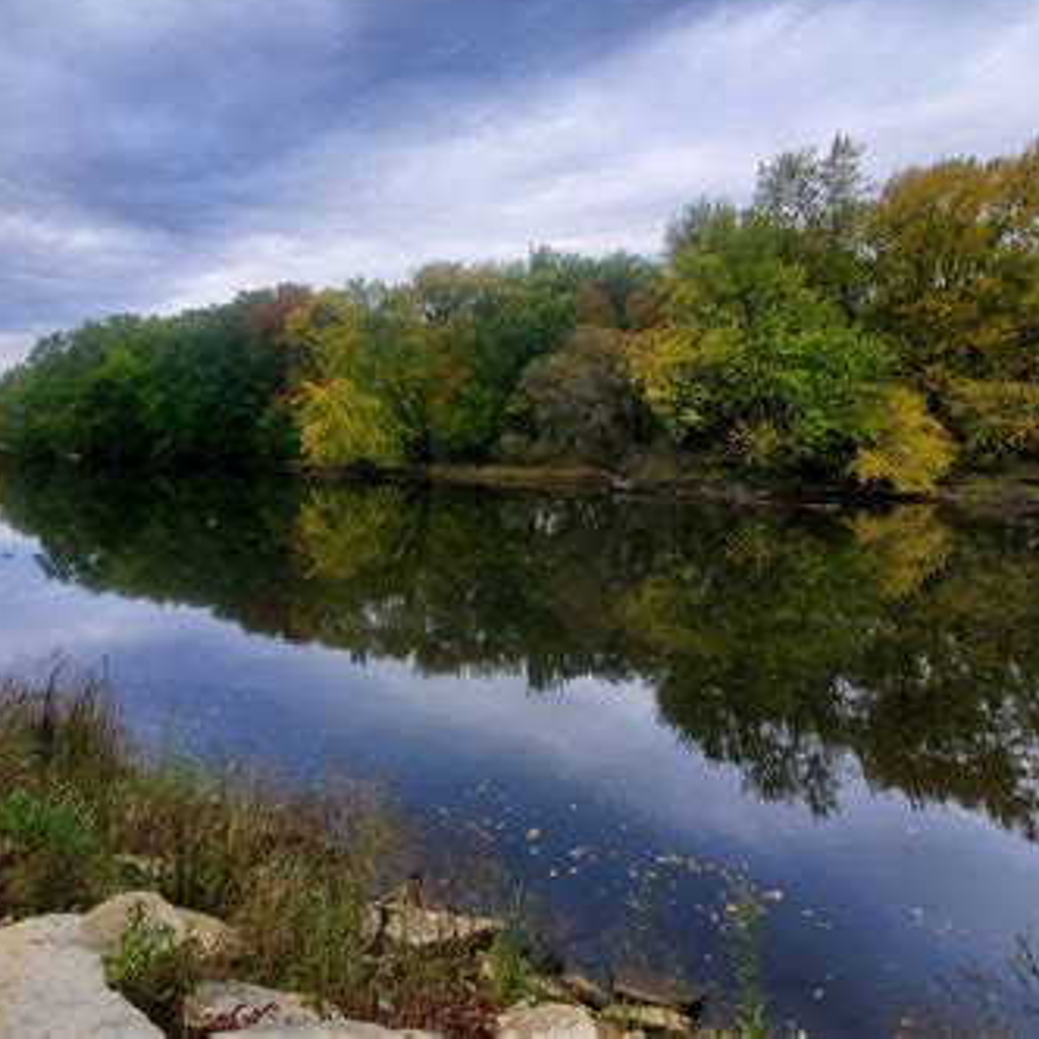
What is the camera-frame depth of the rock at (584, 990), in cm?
626.6
